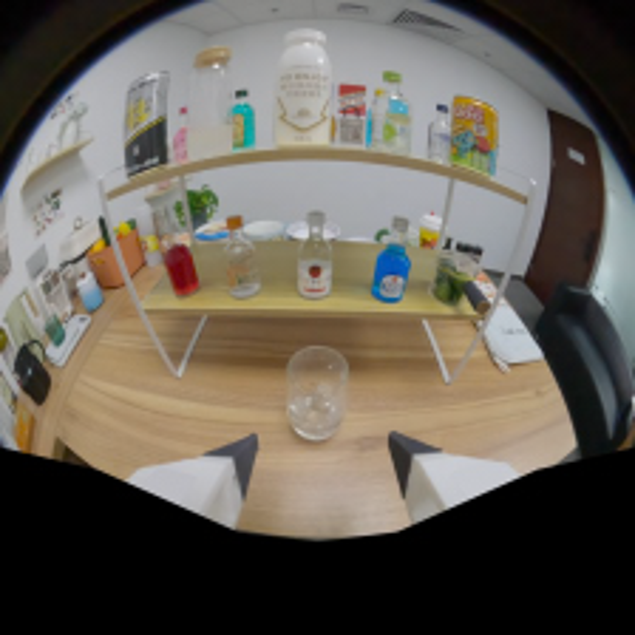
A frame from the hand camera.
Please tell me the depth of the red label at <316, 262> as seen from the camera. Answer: 25.5 cm
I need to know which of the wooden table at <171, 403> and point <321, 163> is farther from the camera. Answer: point <321, 163>
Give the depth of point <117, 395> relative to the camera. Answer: 33.1 cm
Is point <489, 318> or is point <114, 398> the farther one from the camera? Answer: point <114, 398>
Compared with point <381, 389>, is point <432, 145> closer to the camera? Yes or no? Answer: yes
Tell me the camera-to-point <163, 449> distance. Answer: 27.6 cm
